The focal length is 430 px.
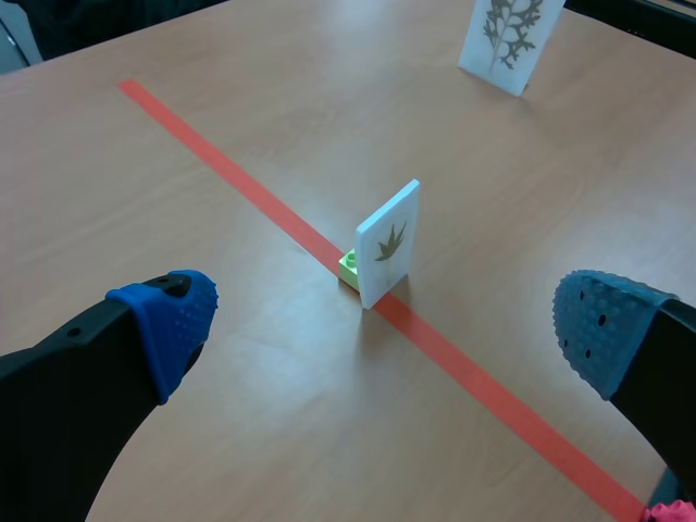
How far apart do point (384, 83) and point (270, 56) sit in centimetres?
13.7

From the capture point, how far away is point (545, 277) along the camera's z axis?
0.337 meters

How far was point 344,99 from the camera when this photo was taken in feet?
1.474

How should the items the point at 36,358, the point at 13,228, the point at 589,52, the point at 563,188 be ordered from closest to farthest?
the point at 36,358 < the point at 13,228 < the point at 563,188 < the point at 589,52

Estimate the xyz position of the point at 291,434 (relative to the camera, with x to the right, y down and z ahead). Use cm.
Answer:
(-3.7, 10.2, 26.4)

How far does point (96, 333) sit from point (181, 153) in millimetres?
358

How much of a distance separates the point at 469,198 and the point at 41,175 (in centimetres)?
37.7

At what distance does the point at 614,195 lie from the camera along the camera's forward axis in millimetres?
393

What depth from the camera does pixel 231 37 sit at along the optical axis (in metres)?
0.504

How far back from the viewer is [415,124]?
0.432 metres

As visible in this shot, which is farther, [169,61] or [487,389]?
[169,61]

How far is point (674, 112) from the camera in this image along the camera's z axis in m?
0.471

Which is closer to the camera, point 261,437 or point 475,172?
point 261,437

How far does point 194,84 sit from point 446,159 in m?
0.278

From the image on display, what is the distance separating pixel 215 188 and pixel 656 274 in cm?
37.5

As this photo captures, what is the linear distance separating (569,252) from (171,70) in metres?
0.444

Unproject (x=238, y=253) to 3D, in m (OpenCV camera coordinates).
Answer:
(-0.089, -0.012, 0.336)

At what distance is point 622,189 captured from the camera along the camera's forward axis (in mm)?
397

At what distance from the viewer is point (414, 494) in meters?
0.248

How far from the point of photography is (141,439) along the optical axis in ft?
0.845

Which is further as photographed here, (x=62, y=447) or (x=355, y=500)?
(x=355, y=500)

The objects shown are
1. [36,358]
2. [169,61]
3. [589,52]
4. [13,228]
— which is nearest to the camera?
[36,358]

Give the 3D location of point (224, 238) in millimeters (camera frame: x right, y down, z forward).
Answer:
(-102, -25, 343)
